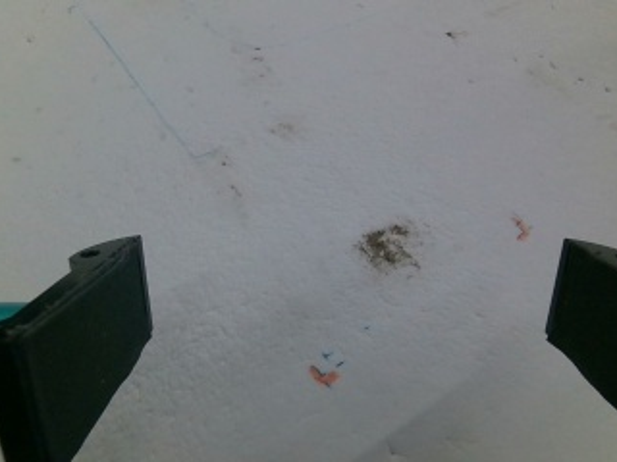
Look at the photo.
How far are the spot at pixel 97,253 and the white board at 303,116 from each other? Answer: 134 millimeters
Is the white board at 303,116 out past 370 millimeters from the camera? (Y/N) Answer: N
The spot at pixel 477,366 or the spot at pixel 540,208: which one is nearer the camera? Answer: The spot at pixel 477,366
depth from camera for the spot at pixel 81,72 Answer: 209 millimeters
